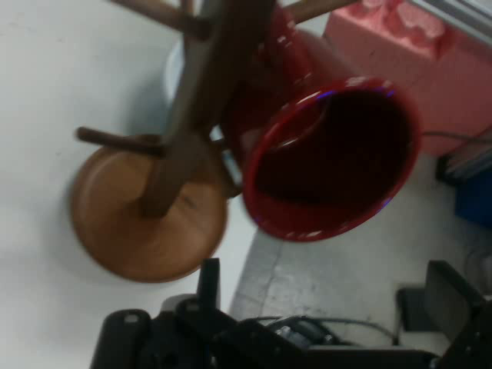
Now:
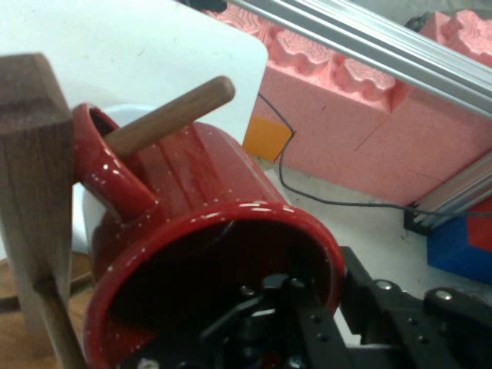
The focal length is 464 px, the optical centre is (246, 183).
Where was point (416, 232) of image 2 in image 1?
[446, 183]
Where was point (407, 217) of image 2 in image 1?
[440, 168]
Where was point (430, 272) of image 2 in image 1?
[455, 221]
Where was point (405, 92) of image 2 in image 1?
[453, 42]
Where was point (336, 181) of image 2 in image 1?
hidden
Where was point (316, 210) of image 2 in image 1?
hidden
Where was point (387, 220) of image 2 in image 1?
[421, 170]
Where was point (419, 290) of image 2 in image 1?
[443, 237]
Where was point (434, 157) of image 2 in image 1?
[474, 109]
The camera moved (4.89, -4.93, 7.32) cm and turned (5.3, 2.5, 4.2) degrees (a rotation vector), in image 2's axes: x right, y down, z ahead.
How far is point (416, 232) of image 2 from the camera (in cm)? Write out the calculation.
Same point in image 1: (446, 183)
Lens distortion: small
Corrected for the turn = (446, 183) rotated by (-5.3, -2.5, -4.2) degrees = (424, 212)
Parallax in y = 212 - 232 = -20 px
Pixels from centre = 212 - 183 = 29 px
Depth = (focal length × move down - pixels from centre × move ahead) / parallax = (464 × (-4.93) - 29 × 7.32) / (-20) = (-2287.52 - 212.28) / (-20) = -2499.8 / (-20) = 125.0 cm
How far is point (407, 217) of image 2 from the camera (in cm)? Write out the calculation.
Same point in image 1: (440, 168)
Lens distortion: small
Corrected for the turn = (440, 168) rotated by (-5.3, -2.5, -4.2) degrees = (417, 198)
Parallax in y = 198 - 217 = -19 px
Pixels from centre = 198 - 183 = 15 px
Depth = (focal length × move down - pixels from centre × move ahead) / parallax = (464 × (-4.93) - 15 × 7.32) / (-19) = (-2287.52 - 109.8) / (-19) = -2397.32 / (-19) = 126.2 cm
